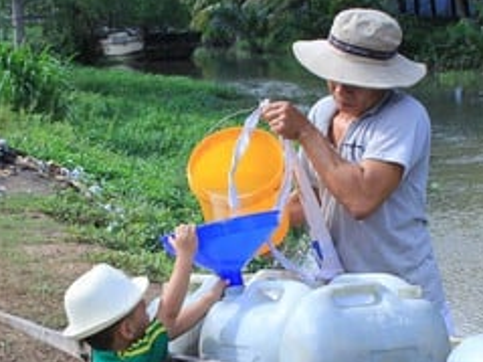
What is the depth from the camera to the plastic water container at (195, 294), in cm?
349.4
